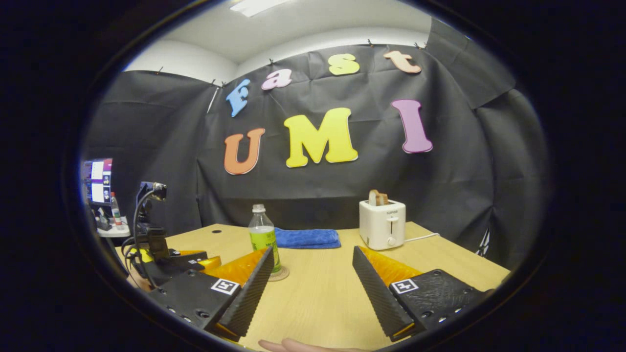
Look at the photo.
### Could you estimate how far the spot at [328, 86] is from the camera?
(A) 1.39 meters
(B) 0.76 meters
B

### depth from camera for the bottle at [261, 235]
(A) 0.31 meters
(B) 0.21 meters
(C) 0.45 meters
A

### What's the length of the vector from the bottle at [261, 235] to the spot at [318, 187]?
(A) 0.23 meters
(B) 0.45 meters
B

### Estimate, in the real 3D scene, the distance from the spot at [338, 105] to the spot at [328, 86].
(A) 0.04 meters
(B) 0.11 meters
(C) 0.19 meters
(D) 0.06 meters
C

